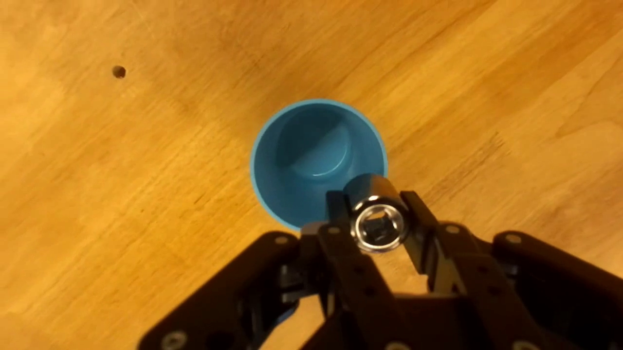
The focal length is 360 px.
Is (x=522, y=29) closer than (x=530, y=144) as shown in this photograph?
Yes

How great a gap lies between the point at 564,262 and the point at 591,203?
0.769 feet

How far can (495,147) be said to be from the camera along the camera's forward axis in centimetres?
27.8

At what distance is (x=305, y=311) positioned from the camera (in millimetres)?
316

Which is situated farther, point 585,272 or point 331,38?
point 331,38

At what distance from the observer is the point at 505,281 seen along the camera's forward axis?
94mm

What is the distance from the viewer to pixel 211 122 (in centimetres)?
27.4

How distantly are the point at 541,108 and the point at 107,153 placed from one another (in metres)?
0.336

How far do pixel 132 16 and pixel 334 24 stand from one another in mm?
145

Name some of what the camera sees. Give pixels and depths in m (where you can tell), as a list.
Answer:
- cup (273, 180)
- shiny metal socket (371, 187): 0.165 m

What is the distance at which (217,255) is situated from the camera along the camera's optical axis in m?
0.302

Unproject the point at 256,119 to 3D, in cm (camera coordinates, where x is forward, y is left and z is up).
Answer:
(27.4, 4.3, 4.4)

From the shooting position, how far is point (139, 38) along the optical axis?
0.260 m

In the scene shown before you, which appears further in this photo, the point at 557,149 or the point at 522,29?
the point at 557,149

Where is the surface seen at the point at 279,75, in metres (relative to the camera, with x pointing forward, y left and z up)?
(0.266, 0.025, 0.076)

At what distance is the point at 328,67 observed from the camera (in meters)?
0.264

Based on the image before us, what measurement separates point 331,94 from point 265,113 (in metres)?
0.052

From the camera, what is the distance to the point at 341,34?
25.9 cm
